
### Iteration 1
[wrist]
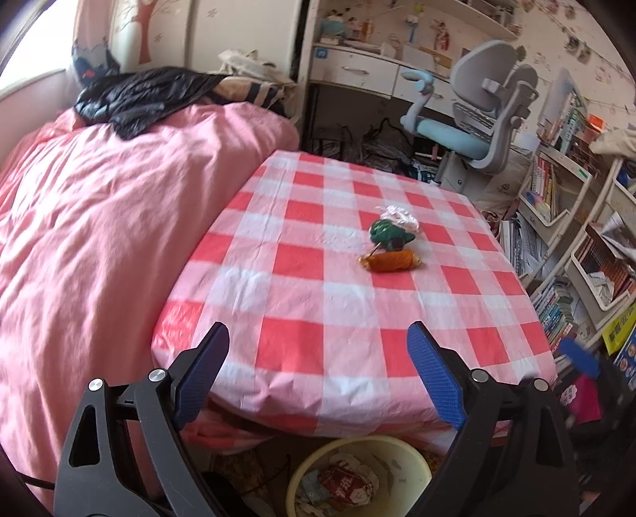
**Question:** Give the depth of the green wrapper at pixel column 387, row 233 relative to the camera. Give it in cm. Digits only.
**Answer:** 30.4

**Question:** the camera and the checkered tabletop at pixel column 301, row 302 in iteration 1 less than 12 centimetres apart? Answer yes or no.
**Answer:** no

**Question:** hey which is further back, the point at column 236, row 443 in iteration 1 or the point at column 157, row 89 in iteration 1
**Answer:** point at column 157, row 89 in iteration 1


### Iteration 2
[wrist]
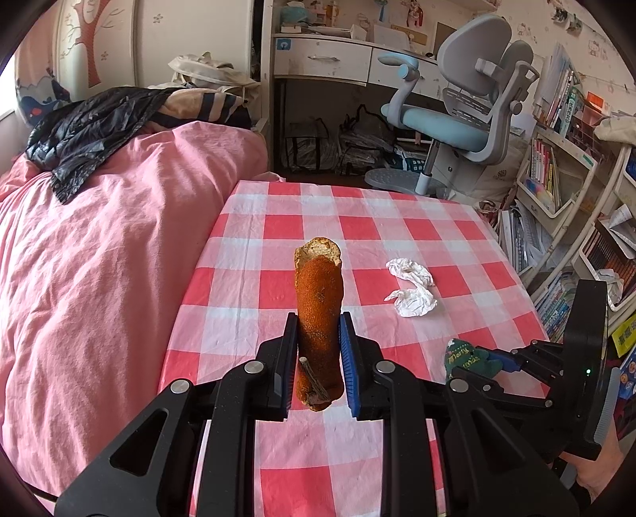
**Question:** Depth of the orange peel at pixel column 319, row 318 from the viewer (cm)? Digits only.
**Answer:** 11.1

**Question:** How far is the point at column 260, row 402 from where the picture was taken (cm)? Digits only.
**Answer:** 6.6

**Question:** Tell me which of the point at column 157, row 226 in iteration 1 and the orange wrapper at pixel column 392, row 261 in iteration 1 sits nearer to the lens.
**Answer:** point at column 157, row 226 in iteration 1

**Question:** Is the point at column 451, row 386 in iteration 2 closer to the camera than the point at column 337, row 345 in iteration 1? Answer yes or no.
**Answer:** yes

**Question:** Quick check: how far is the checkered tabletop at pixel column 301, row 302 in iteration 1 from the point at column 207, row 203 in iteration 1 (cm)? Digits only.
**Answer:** 19.3

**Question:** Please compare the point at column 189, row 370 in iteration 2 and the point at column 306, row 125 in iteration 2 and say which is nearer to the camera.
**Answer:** point at column 189, row 370 in iteration 2

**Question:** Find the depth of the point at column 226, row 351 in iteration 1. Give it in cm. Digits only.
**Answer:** 10.6

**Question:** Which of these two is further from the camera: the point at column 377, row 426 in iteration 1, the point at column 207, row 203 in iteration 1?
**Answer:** point at column 207, row 203 in iteration 1

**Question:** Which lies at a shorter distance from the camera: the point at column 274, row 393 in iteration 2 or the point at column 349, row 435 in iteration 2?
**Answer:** point at column 274, row 393 in iteration 2

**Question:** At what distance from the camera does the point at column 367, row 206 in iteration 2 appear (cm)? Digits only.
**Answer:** 40.2

